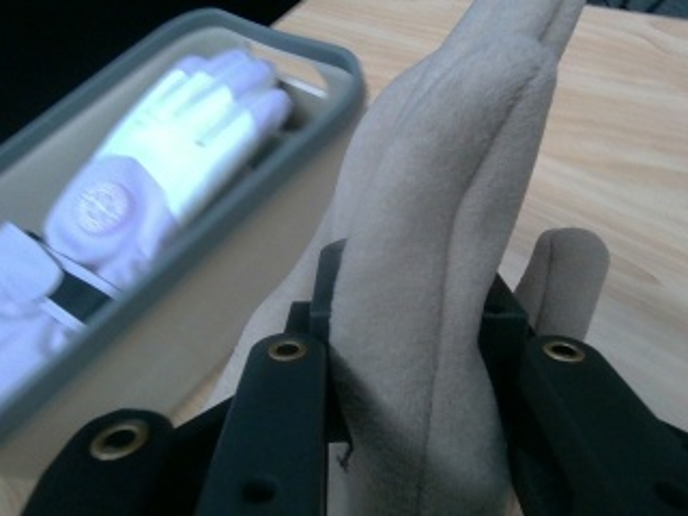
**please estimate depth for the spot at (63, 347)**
18.2 centimeters

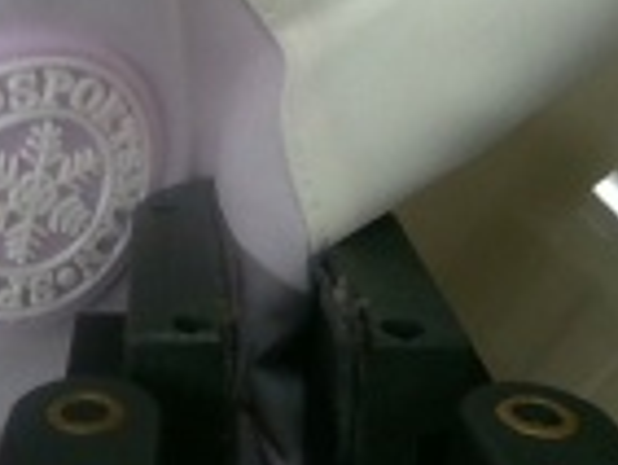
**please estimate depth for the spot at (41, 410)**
6.4 centimeters

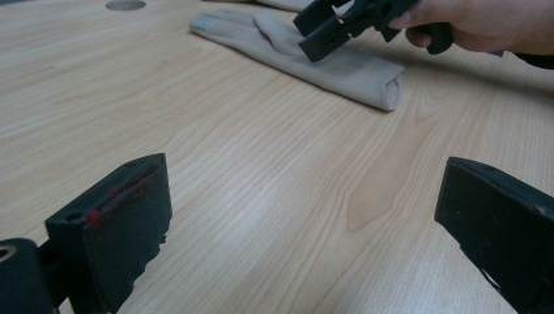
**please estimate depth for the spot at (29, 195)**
15.4 centimeters

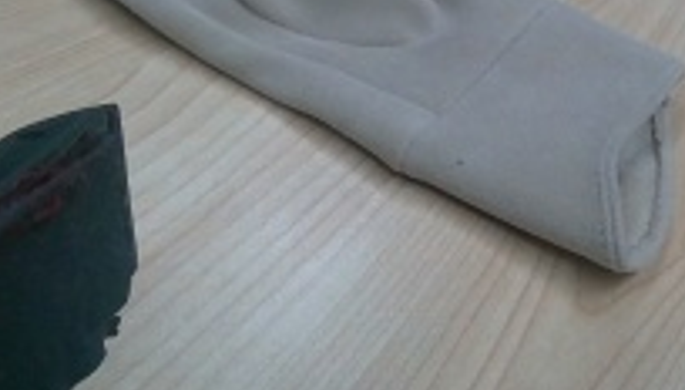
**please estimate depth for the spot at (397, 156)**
18.2 centimeters

